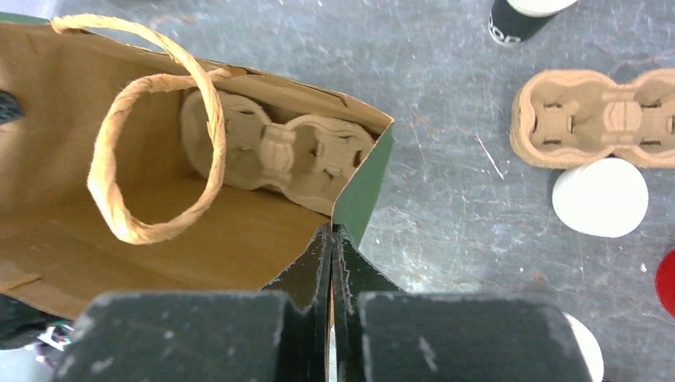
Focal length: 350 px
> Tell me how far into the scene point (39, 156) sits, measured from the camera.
205 mm
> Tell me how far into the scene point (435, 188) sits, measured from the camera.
469 mm
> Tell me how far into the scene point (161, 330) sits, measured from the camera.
31 mm
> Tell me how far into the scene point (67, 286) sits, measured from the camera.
169 mm
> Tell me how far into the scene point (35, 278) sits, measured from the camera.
168 mm
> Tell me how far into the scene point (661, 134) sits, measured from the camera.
404 mm
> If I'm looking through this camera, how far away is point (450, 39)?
476 mm
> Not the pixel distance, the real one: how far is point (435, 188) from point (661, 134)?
265 mm
